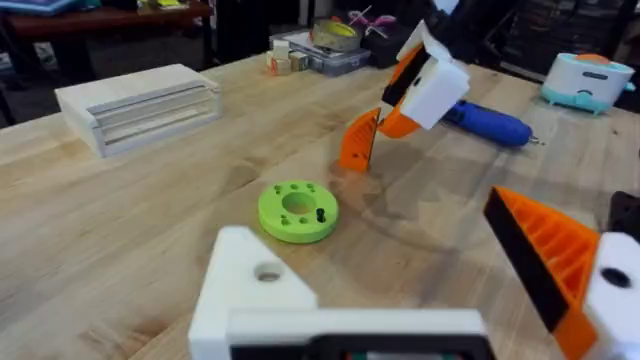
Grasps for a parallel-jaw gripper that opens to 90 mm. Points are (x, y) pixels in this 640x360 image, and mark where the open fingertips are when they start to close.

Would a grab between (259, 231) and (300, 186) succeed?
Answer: Yes

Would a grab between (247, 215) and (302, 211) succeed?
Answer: Yes

